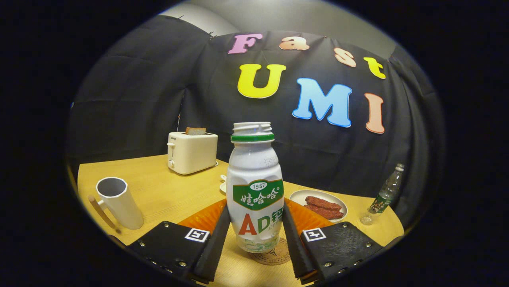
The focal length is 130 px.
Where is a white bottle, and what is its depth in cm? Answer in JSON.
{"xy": [255, 191], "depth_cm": 9.9}
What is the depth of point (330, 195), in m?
0.38
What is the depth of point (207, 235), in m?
0.06
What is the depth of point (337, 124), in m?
0.62
